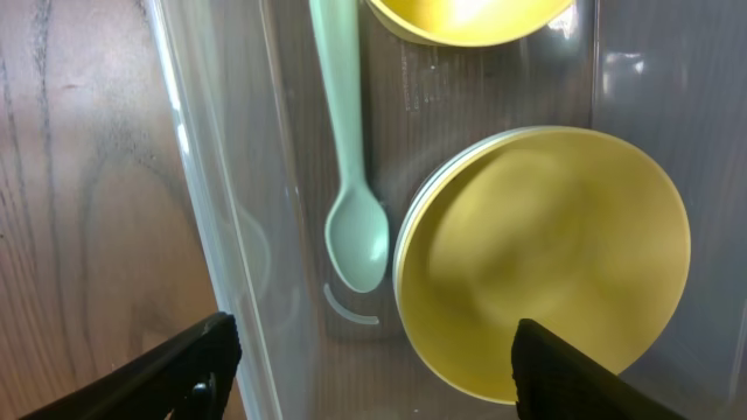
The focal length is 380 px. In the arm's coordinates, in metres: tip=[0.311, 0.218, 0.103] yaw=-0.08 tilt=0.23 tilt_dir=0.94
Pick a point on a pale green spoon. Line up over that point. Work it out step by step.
Pale green spoon: pixel (356, 228)
Where the gripper would land: (345, 228)
Gap right in the image ≈ 0.006 m
Gap up in the image ≈ 0.000 m
Image right, in the arm's axes = (cos(yaw), sin(yaw)) = (cos(-0.08), sin(-0.08)) = (0.997, -0.080)
Image up, in the arm's axes = (-sin(yaw), cos(yaw)) = (0.080, 0.997)
Move = gap right × image right + gap up × image up = 0.006 × (0.997, -0.080) + 0.000 × (0.080, 0.997) = (0.006, 0.000) m
New position = tip + move = (0.311, 0.218) + (0.006, 0.000) = (0.317, 0.218) m
Distance to move = √(0.006² + 0.000²) = 0.006 m
Lined up to begin with (within 0.02 m)? 0.006 < 0.02, so yes
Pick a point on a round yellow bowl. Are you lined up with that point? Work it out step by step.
Round yellow bowl: pixel (447, 22)
Where the gripper would land: (345, 228)
Gap right in the image ≈ 0.049 m
Gap up in the image ≈ 0.100 m
Image right, in the arm's axes = (cos(yaw), sin(yaw)) = (cos(-0.08), sin(-0.08)) = (0.997, -0.080)
Image up, in the arm's axes = (-sin(yaw), cos(yaw)) = (0.080, 0.997)
Move = gap right × image right + gap up × image up = 0.049 × (0.997, -0.080) + 0.100 × (0.080, 0.997) = (0.057, 0.096) m
New position = tip + move = (0.311, 0.218) + (0.057, 0.096) = (0.368, 0.314) m
Distance to move = √(0.057² + 0.096²) = 0.112 m
Lined up (within 0.02 m)? 0.112 ≥ 0.02, so no
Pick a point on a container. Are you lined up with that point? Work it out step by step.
Container: pixel (628, 68)
Where the gripper would land: (345, 228)
Gap right in the image ≈ 0.147 m
Gap up in the image ≈ 0.083 m
Image right, in the arm's axes = (cos(yaw), sin(yaw)) = (cos(-0.08), sin(-0.08)) = (0.997, -0.080)
Image up, in the arm's axes = (-sin(yaw), cos(yaw)) = (0.080, 0.997)
Move = gap right × image right + gap up × image up = 0.147 × (0.997, -0.080) + 0.083 × (0.080, 0.997) = (0.153, 0.071) m
New position = tip + move = (0.311, 0.218) + (0.153, 0.071) = (0.464, 0.289) m
Distance to move = √(0.153² + 0.071²) = 0.169 m
Lined up (within 0.02 m)? 0.169 ≥ 0.02, so no
